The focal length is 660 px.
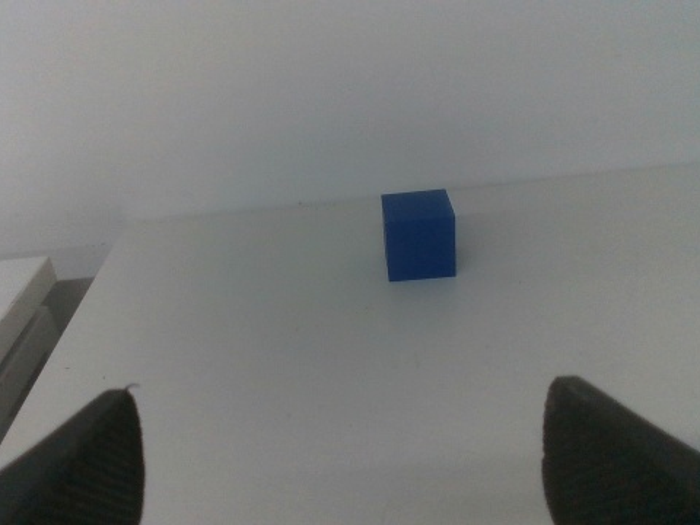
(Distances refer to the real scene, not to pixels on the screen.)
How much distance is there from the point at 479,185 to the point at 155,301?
327mm

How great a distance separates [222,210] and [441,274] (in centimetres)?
25.4

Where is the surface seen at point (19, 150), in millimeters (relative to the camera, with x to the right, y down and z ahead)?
(-315, -106, 623)

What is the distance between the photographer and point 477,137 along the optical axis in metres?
0.629

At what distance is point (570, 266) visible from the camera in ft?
1.669

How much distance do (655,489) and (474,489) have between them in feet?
0.892

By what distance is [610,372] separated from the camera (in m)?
0.403

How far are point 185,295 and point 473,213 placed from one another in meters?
0.266

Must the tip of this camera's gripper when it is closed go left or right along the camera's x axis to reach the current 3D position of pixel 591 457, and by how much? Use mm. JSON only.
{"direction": "right", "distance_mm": 36}

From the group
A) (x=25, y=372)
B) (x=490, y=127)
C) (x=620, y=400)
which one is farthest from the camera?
(x=490, y=127)

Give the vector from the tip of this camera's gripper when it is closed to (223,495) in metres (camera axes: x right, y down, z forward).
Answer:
(-0.067, 0.095, 0.233)

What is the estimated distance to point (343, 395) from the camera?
409mm

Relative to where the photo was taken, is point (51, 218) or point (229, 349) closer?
point (229, 349)

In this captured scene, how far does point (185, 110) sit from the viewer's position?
0.607 m

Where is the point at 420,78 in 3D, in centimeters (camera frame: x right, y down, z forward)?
(6.4, -16.6, 59.9)

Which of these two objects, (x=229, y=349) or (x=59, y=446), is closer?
(x=59, y=446)

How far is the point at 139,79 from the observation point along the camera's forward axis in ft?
1.942

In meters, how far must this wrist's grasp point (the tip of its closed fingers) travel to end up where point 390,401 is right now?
0.289

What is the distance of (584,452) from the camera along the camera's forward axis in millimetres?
103

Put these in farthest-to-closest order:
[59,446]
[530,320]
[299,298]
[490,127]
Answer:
[490,127] > [299,298] > [530,320] > [59,446]

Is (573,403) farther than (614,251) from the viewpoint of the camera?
No

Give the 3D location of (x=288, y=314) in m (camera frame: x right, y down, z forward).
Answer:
(-0.047, 0.039, 0.494)

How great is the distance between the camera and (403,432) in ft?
1.240

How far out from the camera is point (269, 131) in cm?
62.0

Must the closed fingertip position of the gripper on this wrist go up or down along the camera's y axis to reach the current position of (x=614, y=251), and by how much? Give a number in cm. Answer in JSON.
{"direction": "up", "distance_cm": 3.8}

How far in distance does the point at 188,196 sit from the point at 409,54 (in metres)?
0.251

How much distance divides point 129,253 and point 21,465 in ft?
1.794
